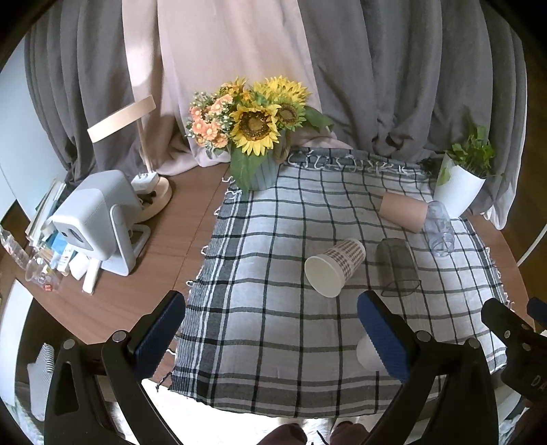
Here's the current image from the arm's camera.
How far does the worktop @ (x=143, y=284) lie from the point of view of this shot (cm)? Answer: The worktop @ (x=143, y=284) sits about 36.0 cm away.
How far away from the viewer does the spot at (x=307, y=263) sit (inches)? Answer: It's about 12.9 in away.
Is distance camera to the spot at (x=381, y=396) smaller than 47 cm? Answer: Yes
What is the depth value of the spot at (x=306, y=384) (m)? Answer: Roughly 0.235 m from the viewpoint.
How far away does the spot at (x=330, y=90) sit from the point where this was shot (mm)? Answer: It's roughly 480 mm from the lens.
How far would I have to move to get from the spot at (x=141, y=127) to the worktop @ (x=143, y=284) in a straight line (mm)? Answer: approx 442 mm
